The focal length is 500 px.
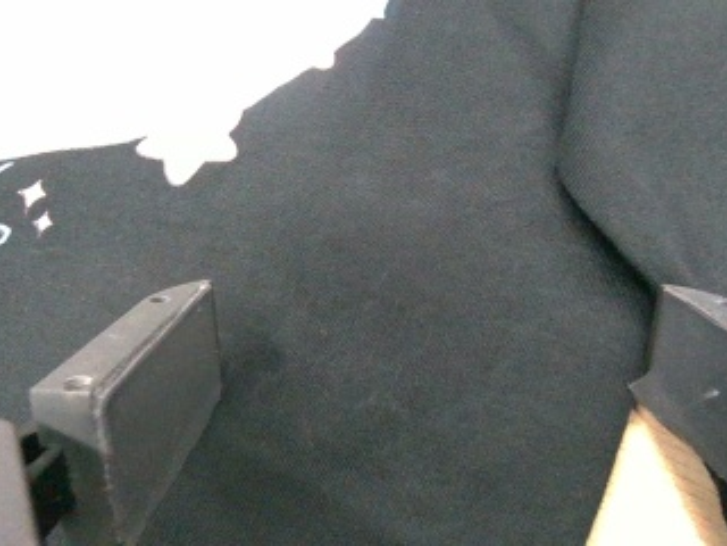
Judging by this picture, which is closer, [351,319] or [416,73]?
[351,319]

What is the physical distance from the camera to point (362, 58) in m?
0.151

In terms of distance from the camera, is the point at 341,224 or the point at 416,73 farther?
the point at 416,73

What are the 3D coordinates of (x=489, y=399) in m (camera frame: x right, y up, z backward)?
(0.024, -0.024, -0.091)

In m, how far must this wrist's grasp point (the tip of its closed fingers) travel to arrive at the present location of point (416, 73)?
0.073

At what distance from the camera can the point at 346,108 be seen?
13.9 centimetres

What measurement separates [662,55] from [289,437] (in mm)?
137

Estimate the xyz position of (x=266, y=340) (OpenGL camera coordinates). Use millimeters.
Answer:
(-20, -14, -103)

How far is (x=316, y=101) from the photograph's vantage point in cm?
14.2

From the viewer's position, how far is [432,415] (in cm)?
9.1

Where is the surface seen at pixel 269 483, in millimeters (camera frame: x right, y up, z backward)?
(-17, -38, -91)

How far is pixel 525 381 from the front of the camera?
0.301 feet

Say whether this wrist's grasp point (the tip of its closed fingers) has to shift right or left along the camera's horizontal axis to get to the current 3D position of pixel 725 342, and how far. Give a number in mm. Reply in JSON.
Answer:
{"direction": "right", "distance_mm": 41}

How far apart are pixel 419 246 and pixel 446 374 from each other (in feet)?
0.090

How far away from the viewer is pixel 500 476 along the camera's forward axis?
0.285 ft

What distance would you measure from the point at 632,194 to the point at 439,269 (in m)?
0.046

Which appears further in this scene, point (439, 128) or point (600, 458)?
point (439, 128)

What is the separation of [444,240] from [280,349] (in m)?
0.041

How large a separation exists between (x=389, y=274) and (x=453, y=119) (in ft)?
0.183

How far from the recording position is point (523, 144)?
127 millimetres

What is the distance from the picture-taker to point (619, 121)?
0.119 meters

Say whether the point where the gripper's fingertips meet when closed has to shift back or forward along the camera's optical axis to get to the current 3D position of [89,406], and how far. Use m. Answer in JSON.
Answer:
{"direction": "back", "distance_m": 0.051}

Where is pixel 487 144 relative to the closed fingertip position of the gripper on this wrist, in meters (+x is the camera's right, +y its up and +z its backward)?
(0.018, 0.040, -0.016)

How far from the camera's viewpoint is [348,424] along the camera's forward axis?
9.3 cm
